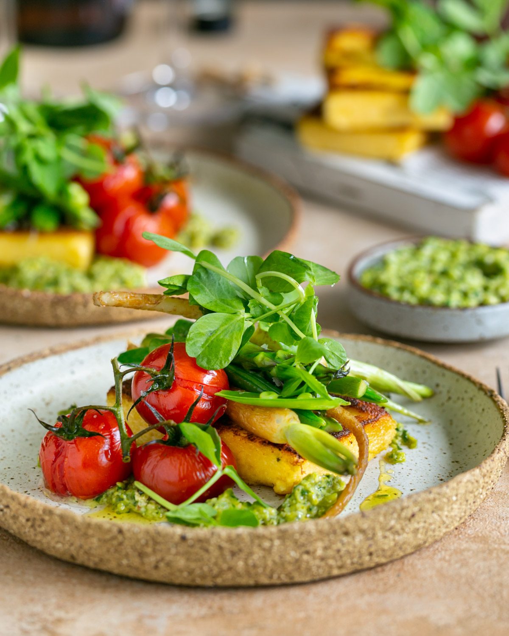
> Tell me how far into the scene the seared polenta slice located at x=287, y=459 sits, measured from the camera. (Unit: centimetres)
The camera is 52.7 cm from the seared polenta slice located at x=287, y=459.
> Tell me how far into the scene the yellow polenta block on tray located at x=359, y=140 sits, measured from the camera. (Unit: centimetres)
The camera is 93.5 cm from the yellow polenta block on tray located at x=359, y=140.
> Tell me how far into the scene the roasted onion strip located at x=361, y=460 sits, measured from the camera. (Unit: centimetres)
The camera is 52.0 cm from the roasted onion strip located at x=361, y=460.
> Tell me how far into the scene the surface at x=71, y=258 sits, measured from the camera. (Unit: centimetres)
The camera is 77.3 cm from the surface at x=71, y=258.
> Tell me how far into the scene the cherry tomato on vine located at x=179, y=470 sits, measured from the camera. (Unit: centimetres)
The camera is 51.4 cm from the cherry tomato on vine located at x=179, y=470.
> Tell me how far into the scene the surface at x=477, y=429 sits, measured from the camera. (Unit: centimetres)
The camera is 57.1 cm from the surface at x=477, y=429.
